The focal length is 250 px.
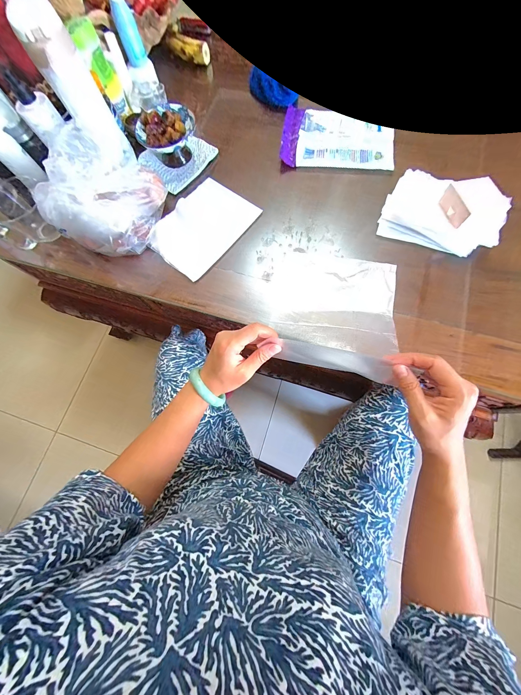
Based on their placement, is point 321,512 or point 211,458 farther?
point 211,458

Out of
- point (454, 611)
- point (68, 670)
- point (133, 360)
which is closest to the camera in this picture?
point (68, 670)

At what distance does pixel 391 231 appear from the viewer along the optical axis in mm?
464

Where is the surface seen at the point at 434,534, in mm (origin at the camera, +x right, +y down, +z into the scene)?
(204, 219, 296)

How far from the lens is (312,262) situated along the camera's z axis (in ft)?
1.48

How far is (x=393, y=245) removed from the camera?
0.46 metres

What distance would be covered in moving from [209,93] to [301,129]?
419 millimetres

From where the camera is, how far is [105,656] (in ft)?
0.47

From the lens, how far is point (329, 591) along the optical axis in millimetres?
226

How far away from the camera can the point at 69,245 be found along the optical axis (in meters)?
0.53

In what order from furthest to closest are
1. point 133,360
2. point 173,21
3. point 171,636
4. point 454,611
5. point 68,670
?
point 133,360
point 173,21
point 454,611
point 171,636
point 68,670

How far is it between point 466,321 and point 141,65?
0.84 meters

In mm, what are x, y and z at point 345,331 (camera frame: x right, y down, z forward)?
(134, -26, 397)

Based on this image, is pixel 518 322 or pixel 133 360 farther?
pixel 133 360

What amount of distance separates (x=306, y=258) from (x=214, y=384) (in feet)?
0.92

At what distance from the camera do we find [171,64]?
0.66 m

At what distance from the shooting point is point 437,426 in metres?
0.27

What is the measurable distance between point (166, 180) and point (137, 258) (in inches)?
7.09

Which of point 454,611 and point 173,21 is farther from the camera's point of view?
point 173,21

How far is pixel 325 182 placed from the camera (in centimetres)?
52.2

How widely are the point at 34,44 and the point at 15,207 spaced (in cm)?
28.0

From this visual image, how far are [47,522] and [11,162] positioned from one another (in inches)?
22.68

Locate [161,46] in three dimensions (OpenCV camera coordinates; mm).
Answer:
(-246, -750, 629)
